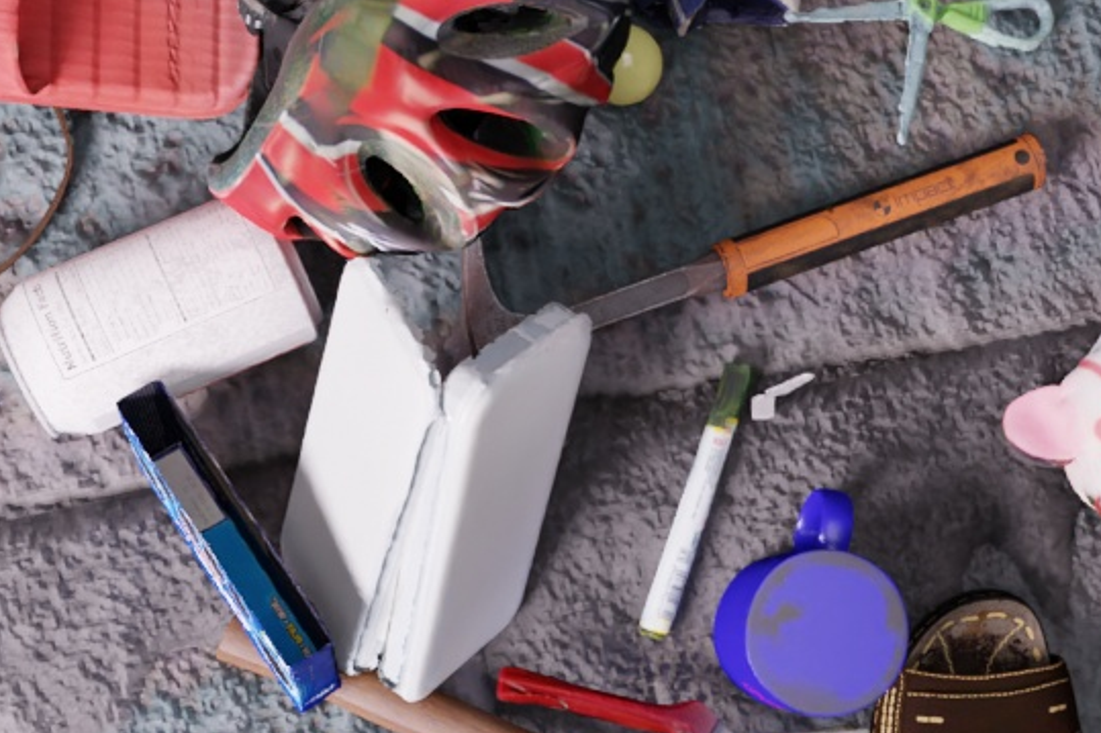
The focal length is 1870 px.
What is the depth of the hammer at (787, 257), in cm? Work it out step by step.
Edges: (461, 294), (1045, 184)
Physical size parallel to the image plane ≈ 30.3 cm
Apparent size = √((1045 - 461)² + (294 - 184)²) = 594 px
Distance from the camera = focal length · physical size / apparent size = 1870 · 30.3 / 594 = 95.4 cm
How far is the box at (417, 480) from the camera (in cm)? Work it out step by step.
Edges: (523, 317), (419, 698)
Physical size parallel to the image plane ≈ 17.8 cm
Apparent size = √((523 - 419)² + (698 - 317)²) = 395 px
Distance from the camera = focal length · physical size / apparent size = 1870 · 17.8 / 395 = 84.3 cm
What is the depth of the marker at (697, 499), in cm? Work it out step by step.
Edges: (745, 361), (649, 638)
Physical size parallel to the image plane ≈ 14.9 cm
Apparent size = √((745 - 649)² + (638 - 361)²) = 293 px
Distance from the camera = focal length · physical size / apparent size = 1870 · 14.9 / 293 = 95.1 cm
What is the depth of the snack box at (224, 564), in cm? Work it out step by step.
Edges: (126, 396), (328, 695)
Physical size parallel to the image plane ≈ 16.6 cm
Apparent size = √((328 - 126)² + (695 - 396)²) = 361 px
Distance from the camera = focal length · physical size / apparent size = 1870 · 16.6 / 361 = 86.0 cm
